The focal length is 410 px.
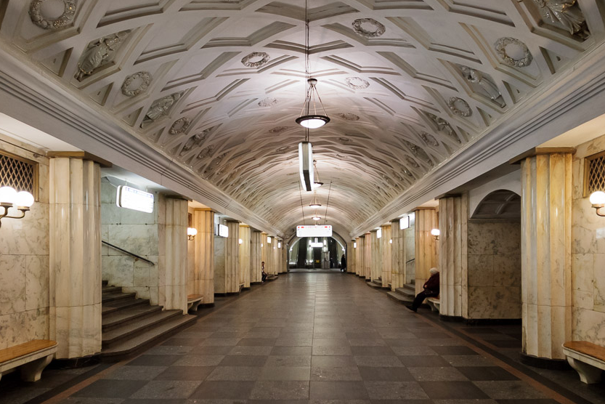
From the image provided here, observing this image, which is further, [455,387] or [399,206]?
[399,206]

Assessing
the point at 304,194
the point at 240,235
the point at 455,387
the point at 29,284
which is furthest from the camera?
the point at 304,194

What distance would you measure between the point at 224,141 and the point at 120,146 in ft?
13.4

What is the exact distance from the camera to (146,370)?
5760 mm

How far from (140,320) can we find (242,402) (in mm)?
4943

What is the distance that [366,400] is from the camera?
438 centimetres

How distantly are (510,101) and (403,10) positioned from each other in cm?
221

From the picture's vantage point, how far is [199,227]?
1316 centimetres

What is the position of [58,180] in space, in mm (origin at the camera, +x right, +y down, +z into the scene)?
(-3610, -296, 6129)

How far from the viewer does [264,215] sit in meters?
23.7

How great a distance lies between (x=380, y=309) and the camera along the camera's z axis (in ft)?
39.5

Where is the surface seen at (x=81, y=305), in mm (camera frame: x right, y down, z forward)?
(-3321, 1571, 6058)

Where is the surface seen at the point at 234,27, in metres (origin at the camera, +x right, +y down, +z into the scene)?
(-0.96, -2.47, 6.05)

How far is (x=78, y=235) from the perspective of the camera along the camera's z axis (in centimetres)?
613

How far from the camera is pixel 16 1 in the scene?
4.08 m

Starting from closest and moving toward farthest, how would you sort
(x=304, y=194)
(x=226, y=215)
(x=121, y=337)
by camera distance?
(x=121, y=337) < (x=226, y=215) < (x=304, y=194)

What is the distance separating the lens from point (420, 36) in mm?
6077

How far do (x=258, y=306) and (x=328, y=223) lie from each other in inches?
1066

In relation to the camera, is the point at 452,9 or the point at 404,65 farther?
the point at 404,65

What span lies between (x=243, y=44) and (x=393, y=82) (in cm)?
295

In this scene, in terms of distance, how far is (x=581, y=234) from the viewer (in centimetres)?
564

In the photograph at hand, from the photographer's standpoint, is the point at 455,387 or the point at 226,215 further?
the point at 226,215

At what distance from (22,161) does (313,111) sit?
6239mm
